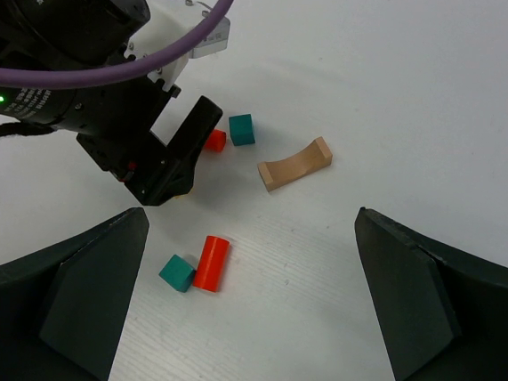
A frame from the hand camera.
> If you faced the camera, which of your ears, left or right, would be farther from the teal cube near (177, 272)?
Left
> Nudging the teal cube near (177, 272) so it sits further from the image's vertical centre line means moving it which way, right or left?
Left
